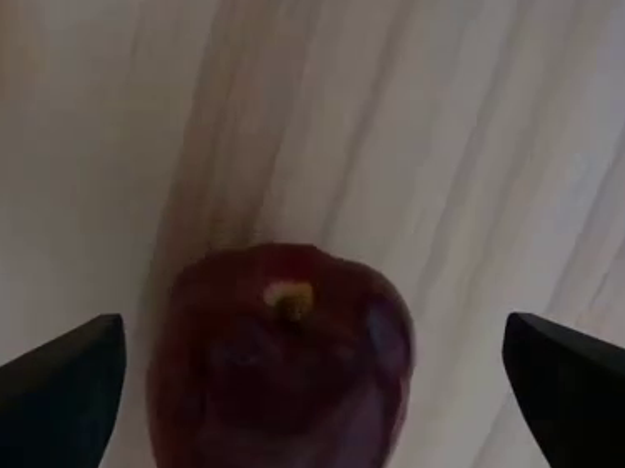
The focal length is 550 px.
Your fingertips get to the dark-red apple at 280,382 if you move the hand 0.8 cm left, 1.4 cm down and 0.4 cm forward.
